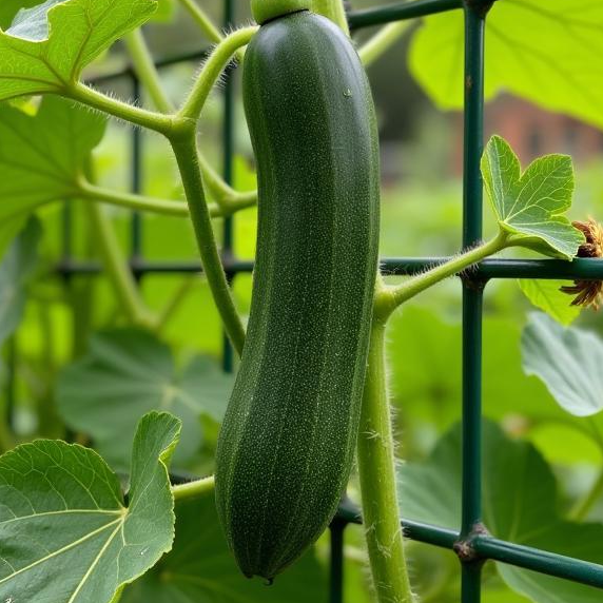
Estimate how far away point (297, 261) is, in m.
0.51
